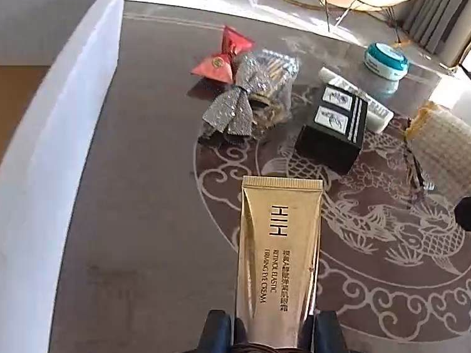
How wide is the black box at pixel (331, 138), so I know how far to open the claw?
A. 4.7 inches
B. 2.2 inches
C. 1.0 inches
B. 2.2 inches

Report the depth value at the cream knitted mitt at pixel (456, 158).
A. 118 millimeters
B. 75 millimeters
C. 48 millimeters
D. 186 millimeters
D. 186 millimeters

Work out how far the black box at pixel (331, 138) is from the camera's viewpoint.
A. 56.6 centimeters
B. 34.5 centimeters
B. 34.5 centimeters

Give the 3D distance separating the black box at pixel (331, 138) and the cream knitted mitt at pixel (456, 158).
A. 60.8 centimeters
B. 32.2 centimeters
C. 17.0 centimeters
C. 17.0 centimeters

